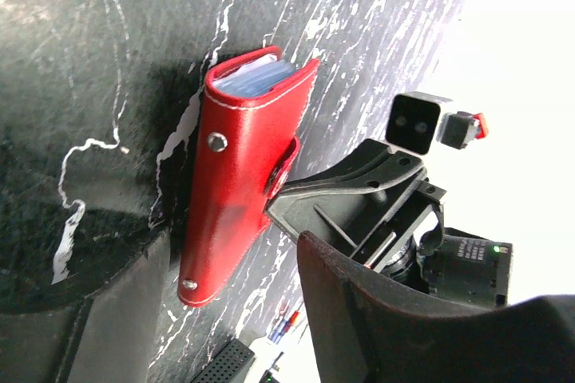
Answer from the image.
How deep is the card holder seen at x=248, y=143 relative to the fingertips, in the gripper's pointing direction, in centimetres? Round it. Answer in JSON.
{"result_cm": 1}
